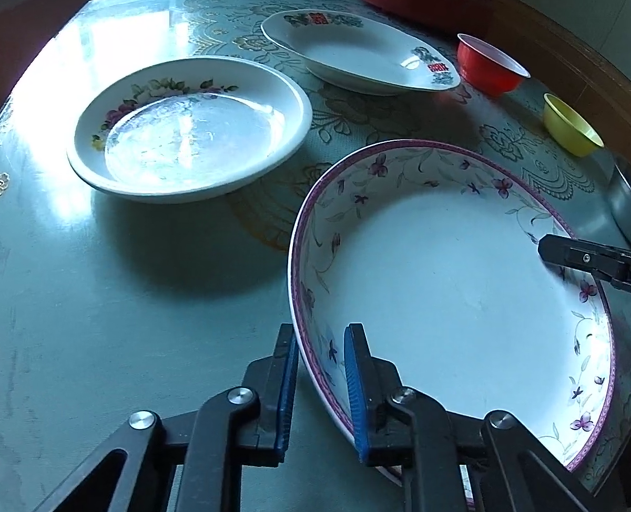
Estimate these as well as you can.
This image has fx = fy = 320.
What's the range from the camera to the point at (228, 115)?
Options: 192 mm | 135 mm
192 mm
What depth would a depth sensor at the camera report for the point at (199, 284)?
Options: 137 mm | 206 mm
137 mm
What's the length of the vector from the point at (116, 334) to the point at (546, 288)?
Options: 237 mm | 118 mm
237 mm
From the camera's point of view, is the point at (138, 198) or the point at (546, 288) farther away?
Options: the point at (138, 198) | the point at (546, 288)
the point at (546, 288)
Verify: the point at (250, 248) has smaller depth from the camera than the point at (366, 5).
Options: Yes | No
Yes
